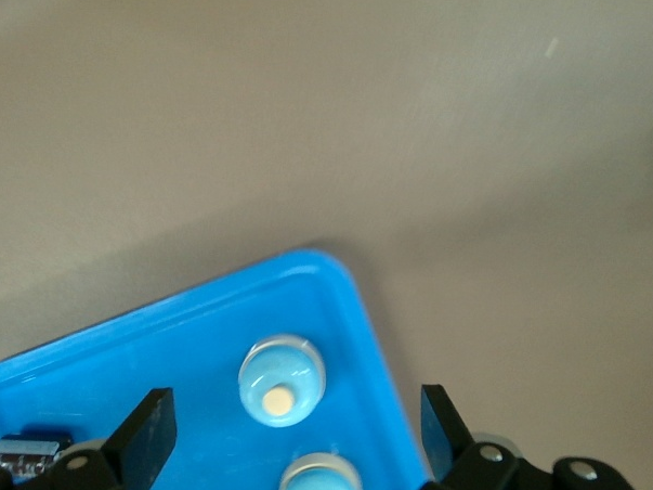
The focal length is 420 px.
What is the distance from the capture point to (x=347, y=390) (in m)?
0.325

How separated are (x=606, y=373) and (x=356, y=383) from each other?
19.6cm

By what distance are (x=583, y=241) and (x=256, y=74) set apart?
27.0 centimetres

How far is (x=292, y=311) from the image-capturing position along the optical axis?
1.034ft

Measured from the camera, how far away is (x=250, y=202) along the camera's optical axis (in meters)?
0.307

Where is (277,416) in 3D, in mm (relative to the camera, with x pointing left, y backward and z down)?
(33, -281, 115)

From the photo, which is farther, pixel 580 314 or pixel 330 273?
pixel 580 314

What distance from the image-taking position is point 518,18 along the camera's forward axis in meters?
0.289

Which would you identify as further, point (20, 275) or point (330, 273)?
point (20, 275)

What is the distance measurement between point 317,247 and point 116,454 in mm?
213

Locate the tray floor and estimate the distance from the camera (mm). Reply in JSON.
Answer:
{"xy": [181, 347], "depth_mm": 318}

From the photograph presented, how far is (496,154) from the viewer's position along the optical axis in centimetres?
30.3

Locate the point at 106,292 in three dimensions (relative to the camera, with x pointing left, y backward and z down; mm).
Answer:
(167, -316, 36)

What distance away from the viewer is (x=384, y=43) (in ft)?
0.957

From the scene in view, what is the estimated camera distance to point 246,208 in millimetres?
308

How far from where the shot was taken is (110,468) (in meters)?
0.108

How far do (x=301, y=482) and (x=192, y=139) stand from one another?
26.4 centimetres
